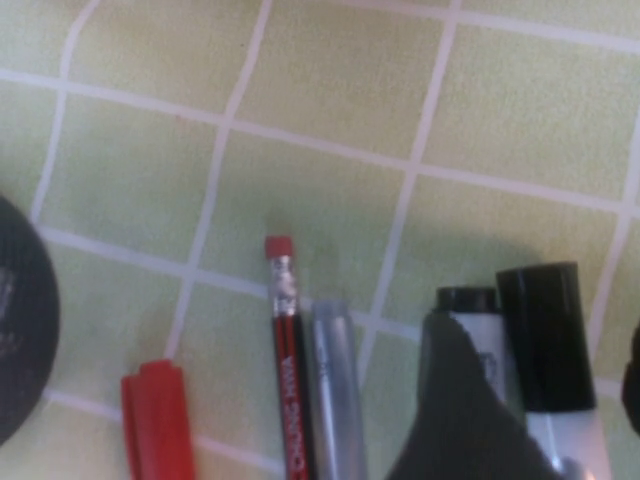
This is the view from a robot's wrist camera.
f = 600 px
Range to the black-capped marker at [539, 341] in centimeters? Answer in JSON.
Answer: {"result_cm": 12.7}
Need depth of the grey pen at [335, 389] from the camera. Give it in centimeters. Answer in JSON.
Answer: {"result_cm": 14.0}
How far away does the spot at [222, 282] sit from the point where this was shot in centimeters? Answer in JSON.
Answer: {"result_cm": 15.1}
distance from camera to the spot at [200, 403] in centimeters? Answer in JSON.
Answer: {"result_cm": 15.0}
